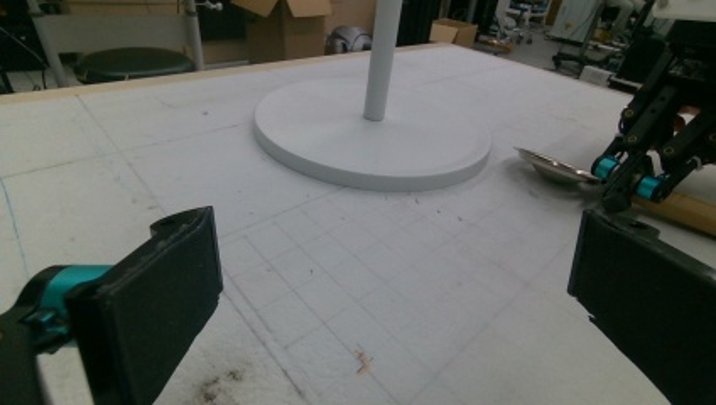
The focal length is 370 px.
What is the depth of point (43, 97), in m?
0.326
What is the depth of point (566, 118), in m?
0.419
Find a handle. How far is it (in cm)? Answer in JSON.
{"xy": [689, 211], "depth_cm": 24.9}
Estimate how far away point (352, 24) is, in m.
2.524
